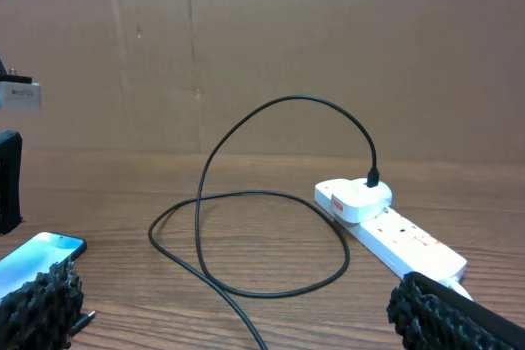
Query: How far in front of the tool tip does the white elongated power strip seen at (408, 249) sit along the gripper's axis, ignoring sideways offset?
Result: around 19.9 cm
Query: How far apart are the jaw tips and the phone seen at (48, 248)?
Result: around 37.3 cm
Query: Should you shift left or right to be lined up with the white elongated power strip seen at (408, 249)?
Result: right
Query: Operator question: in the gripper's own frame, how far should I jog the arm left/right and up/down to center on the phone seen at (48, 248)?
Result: left 23.3 cm / down 17.3 cm
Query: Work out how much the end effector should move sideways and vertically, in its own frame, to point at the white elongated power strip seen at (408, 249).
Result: right 16.9 cm / down 14.3 cm
